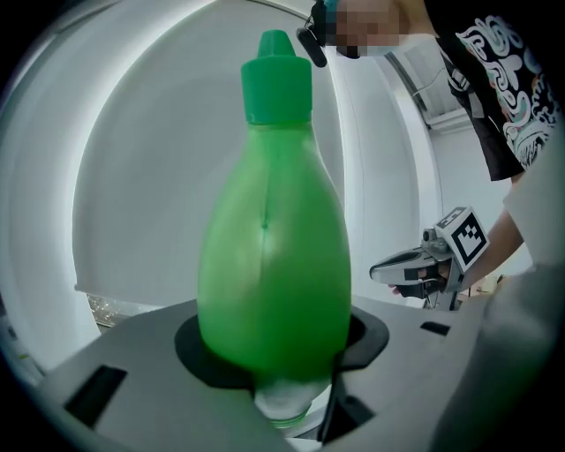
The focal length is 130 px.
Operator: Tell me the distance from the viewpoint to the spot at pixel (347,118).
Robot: 40.5 cm.
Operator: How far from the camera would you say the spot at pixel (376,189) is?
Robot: 34.4 cm.
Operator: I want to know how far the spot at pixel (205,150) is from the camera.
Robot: 24.6 cm.
